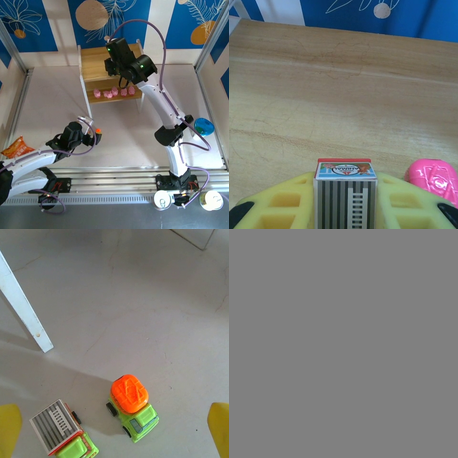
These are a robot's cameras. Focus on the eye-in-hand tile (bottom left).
Measured along the approach axis, the fingertips are short of the orange-topped truck at (132,406) by 39mm.
The arm's lateral step to align the jaws with the orange-topped truck at (132,406) is 15mm to the right.
